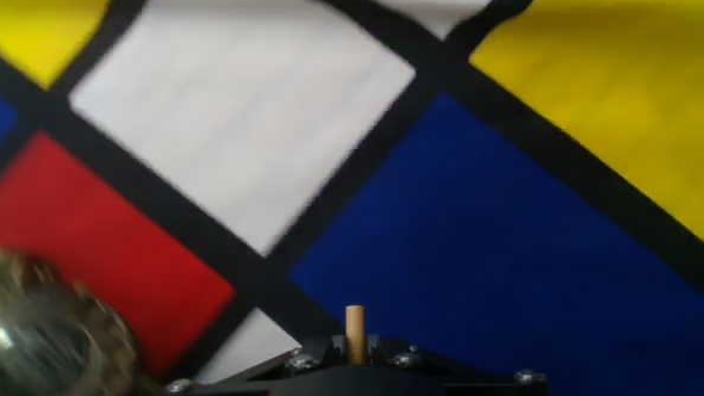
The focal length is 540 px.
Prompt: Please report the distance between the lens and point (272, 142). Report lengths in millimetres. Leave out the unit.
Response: 348

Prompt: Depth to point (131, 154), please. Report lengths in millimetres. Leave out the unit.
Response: 352

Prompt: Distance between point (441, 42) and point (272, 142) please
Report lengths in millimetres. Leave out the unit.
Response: 127

